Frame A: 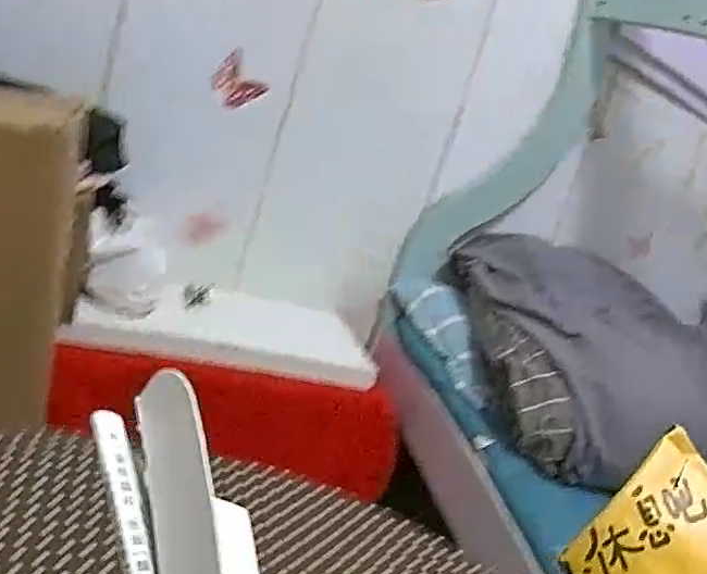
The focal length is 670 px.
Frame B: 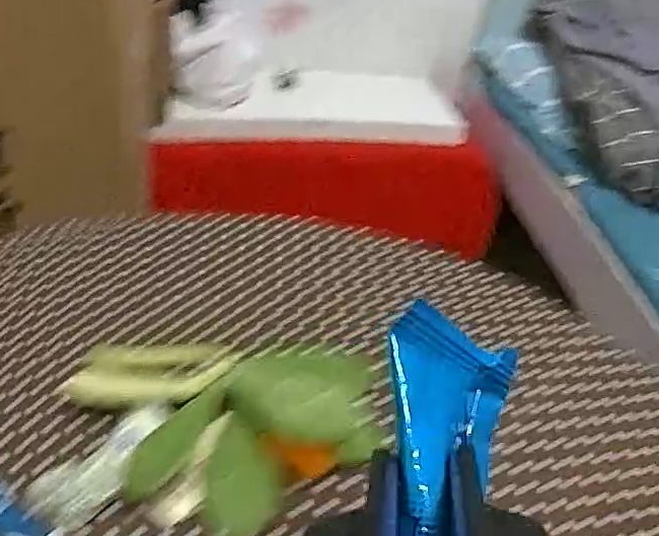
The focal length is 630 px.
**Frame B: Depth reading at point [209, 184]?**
1.27 m

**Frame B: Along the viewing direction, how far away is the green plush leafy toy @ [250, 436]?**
0.26 m

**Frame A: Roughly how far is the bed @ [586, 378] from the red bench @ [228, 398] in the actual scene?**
0.71 m

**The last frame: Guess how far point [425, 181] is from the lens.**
1.36 m

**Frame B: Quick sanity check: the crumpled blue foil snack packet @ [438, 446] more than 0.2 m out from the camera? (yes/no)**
no

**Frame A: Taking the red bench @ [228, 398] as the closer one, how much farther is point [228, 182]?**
0.21 m

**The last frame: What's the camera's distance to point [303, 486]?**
0.26 m

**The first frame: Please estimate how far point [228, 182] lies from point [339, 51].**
0.40 m

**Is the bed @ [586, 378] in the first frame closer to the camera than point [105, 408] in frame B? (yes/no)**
no

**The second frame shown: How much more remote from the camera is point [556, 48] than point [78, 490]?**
1.08 m

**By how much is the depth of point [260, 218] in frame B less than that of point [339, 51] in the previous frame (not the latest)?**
1.05 m

